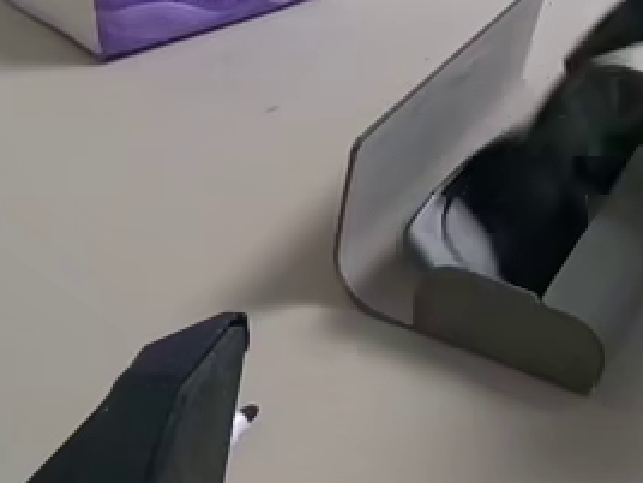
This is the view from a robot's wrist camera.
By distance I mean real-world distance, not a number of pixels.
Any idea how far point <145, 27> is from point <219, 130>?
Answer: About 2.7 inches.
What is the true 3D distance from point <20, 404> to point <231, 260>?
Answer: Estimated: 3.2 inches.
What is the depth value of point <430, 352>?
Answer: It's roughly 10.8 inches from the lens.
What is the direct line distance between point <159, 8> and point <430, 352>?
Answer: About 8.3 inches apart.
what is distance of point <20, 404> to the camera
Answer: It's 10.1 inches away.
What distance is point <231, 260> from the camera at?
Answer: Looks like 12.1 inches.
